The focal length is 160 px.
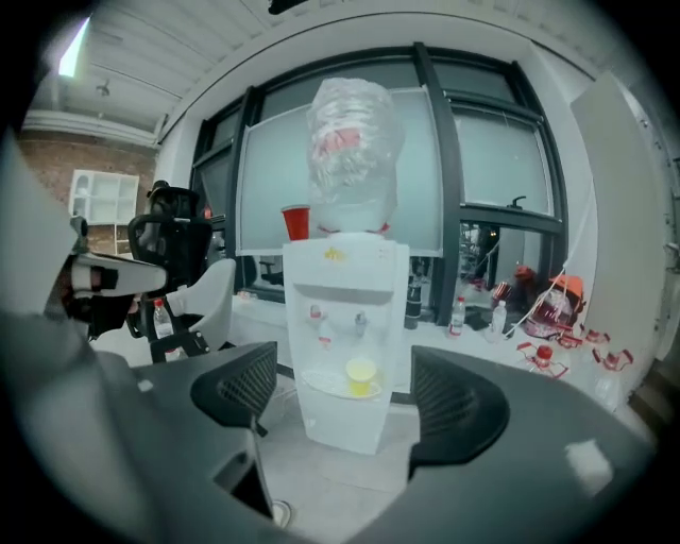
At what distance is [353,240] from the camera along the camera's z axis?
33.5 centimetres

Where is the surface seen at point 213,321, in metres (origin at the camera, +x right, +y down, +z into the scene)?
(-0.393, 0.165, 0.399)

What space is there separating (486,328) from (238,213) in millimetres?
2022

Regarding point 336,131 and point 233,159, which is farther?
point 233,159

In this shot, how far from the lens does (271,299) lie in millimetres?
1215

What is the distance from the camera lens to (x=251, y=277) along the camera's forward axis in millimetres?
1379

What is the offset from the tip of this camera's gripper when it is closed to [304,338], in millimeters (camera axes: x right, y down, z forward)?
(-98, 147, 317)

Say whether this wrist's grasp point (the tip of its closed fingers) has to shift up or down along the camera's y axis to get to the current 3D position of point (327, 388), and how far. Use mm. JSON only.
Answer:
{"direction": "down", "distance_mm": 296}

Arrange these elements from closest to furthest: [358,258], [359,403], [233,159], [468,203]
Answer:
[358,258], [359,403], [468,203], [233,159]

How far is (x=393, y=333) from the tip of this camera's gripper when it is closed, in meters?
0.28

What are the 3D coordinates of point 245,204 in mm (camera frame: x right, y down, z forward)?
(-841, -556, 1233)

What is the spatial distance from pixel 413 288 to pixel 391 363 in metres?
0.52

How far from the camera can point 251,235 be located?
126.0 cm

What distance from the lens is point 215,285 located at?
571mm

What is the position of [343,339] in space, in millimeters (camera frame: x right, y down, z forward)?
(6, 192, 405)

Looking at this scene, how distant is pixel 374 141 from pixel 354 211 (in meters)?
0.19

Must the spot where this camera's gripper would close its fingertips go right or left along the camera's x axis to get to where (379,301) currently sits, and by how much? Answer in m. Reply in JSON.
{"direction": "right", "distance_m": 0.095}

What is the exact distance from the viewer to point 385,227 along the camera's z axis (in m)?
0.44

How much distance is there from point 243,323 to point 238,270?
0.60 meters

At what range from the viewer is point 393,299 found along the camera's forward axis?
12.98 inches

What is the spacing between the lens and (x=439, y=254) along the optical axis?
844mm

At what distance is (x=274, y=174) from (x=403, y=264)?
4.181 ft

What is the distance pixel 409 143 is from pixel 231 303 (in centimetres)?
127.9

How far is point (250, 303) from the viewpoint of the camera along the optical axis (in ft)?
3.72

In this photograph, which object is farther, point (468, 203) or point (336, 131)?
point (468, 203)

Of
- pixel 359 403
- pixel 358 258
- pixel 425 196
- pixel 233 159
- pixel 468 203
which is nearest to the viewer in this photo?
pixel 358 258

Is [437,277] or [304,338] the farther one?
[437,277]
